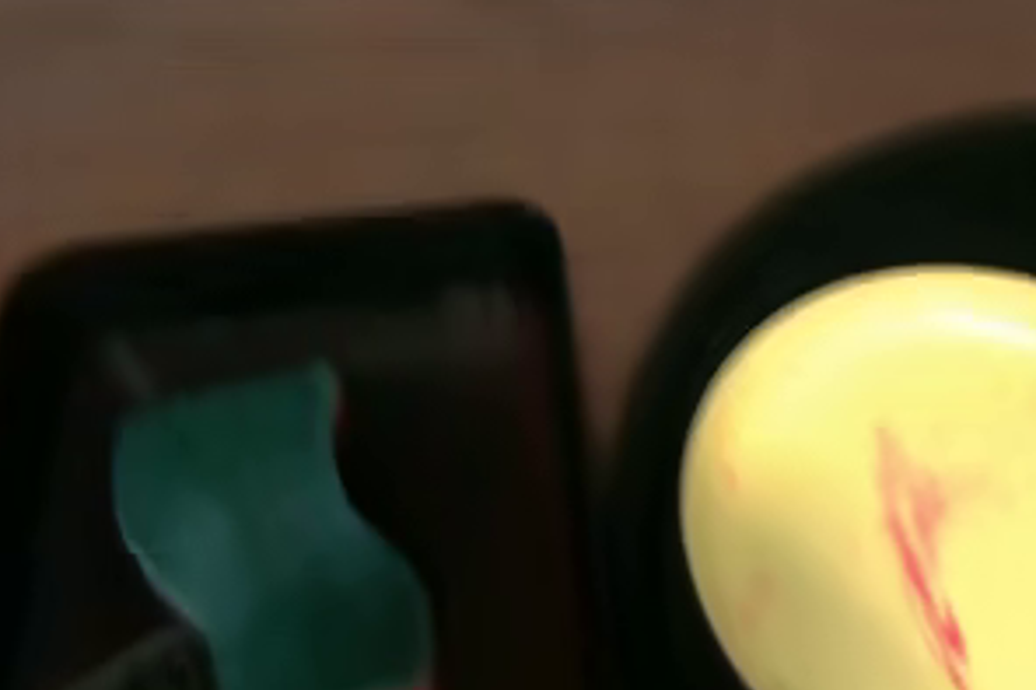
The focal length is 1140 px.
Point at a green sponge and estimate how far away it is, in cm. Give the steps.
Location: (267, 562)
Edges: (163, 597), (357, 515)
Apparent size = sqrt((357 - 163)^2 + (597 - 515)^2) = 211 px
Real size ≈ 5.8 cm
Depth = focal length * real size / apparent size = 1140 * 5.8 / 211 = 31.3 cm
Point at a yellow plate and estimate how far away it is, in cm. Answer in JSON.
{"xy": [992, 492], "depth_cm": 36.3}
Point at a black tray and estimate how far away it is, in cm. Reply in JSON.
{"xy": [960, 197], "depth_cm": 44.2}
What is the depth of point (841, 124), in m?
0.474
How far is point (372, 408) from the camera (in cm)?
38.6
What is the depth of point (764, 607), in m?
0.336
